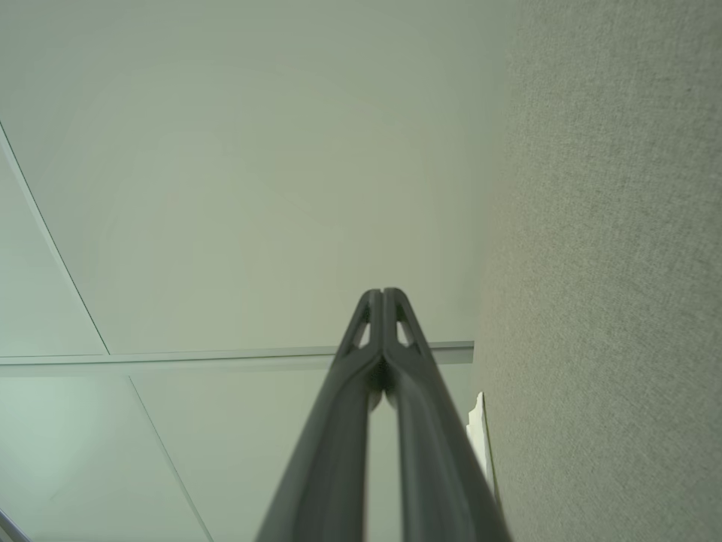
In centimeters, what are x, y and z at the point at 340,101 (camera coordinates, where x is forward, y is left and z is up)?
(52.1, 2.9, 23.9)

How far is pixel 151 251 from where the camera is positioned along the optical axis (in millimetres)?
631

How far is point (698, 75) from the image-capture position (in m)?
0.130

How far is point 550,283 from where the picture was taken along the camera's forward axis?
0.239m

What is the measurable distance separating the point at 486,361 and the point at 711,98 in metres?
0.296

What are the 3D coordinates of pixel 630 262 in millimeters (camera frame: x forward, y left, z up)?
(171, -128, 4)

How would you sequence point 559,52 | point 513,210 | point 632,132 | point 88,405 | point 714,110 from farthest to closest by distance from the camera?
point 88,405 → point 513,210 → point 559,52 → point 632,132 → point 714,110

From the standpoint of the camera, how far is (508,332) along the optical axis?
0.312 m

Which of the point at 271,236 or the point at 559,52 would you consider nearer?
the point at 559,52

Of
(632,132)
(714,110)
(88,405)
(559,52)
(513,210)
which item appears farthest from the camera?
(88,405)

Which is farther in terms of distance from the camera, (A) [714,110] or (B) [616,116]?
(B) [616,116]

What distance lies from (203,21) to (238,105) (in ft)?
0.356

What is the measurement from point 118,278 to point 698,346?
2.524 ft

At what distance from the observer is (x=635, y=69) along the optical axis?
0.525ft

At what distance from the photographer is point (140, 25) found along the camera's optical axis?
487mm

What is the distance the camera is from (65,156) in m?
0.571

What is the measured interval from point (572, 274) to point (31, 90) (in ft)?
2.401

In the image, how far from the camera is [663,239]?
15.1cm

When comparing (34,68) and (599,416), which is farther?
(34,68)

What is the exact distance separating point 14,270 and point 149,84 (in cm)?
45.0

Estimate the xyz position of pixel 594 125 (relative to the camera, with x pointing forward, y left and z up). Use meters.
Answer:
(0.190, -0.123, 0.077)

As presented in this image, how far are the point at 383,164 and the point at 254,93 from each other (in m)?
0.207

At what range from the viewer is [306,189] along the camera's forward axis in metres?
0.569
